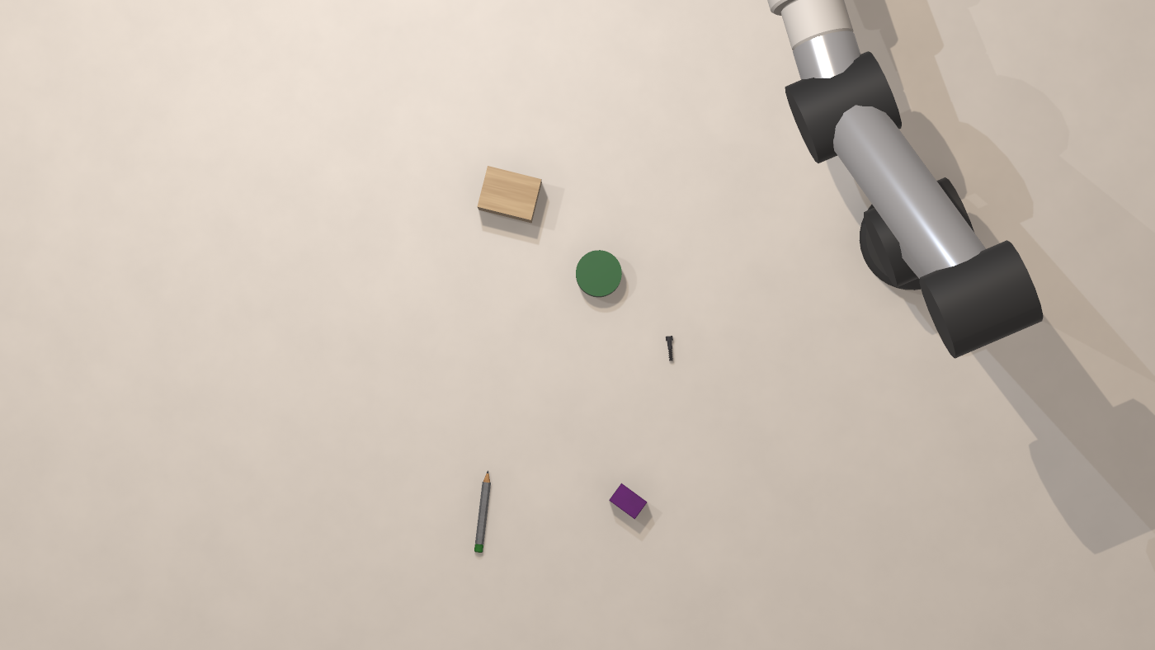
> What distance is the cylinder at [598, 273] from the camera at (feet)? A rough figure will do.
Roughly 11 feet
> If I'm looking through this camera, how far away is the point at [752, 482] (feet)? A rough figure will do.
Roughly 11 feet
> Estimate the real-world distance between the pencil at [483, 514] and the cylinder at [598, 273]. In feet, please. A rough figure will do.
Roughly 1 foot
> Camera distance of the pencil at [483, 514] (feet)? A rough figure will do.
Roughly 11 feet
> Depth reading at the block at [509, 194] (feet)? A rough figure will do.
Roughly 10 feet
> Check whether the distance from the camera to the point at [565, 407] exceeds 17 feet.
No
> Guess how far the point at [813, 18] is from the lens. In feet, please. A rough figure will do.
Roughly 10 feet
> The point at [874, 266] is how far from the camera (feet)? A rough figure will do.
Roughly 11 feet
